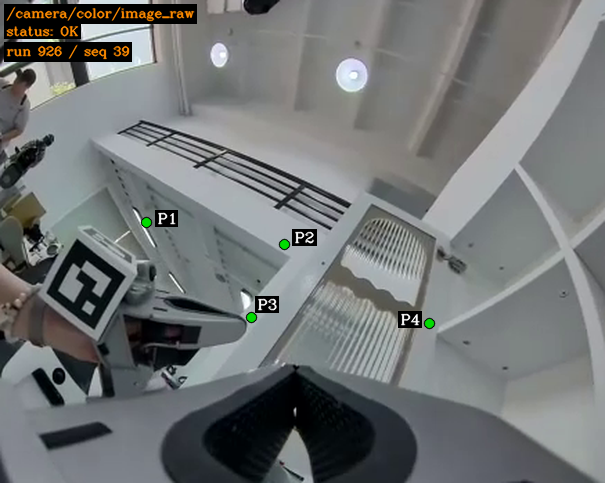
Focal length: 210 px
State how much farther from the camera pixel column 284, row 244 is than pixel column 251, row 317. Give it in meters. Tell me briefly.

Close to 0.52 m.

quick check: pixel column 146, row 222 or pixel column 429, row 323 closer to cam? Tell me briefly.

Pixel column 429, row 323, by the look of it.

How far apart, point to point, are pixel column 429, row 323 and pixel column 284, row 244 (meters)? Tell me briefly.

The distance is about 1.66 m.

